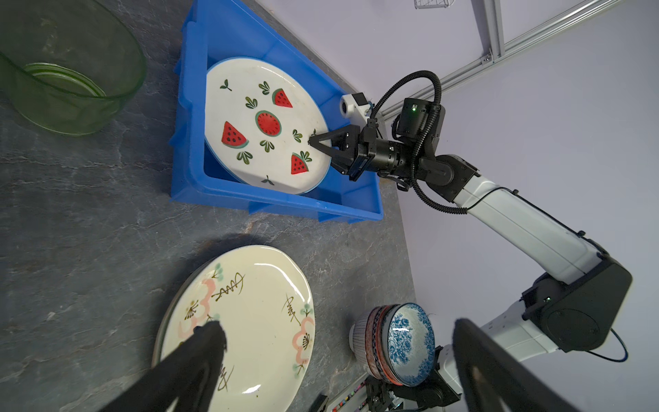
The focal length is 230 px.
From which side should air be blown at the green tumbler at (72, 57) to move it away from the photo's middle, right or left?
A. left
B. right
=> B
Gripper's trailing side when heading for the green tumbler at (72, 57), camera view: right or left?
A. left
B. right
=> B
